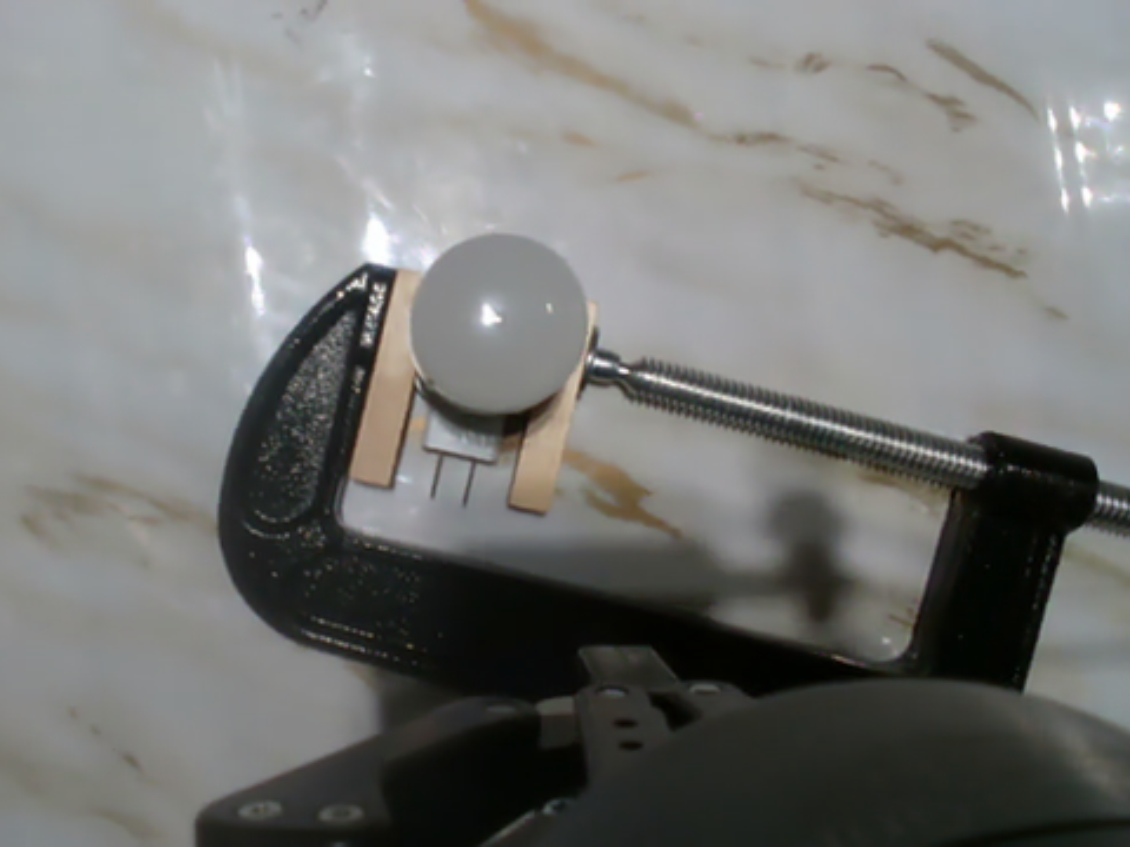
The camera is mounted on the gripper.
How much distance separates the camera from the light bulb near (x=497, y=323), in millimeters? 279 mm
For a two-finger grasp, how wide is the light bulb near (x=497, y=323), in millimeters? 47 mm
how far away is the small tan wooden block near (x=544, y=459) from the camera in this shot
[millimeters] 373 mm
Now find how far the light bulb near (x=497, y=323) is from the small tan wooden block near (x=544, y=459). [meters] 0.104 m
